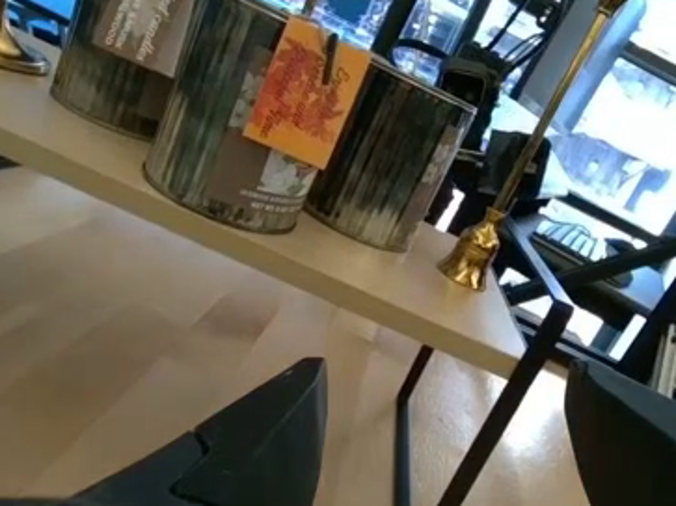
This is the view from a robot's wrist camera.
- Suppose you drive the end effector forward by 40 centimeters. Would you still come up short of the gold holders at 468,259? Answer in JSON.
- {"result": false}
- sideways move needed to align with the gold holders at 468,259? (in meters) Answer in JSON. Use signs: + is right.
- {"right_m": 0.036}
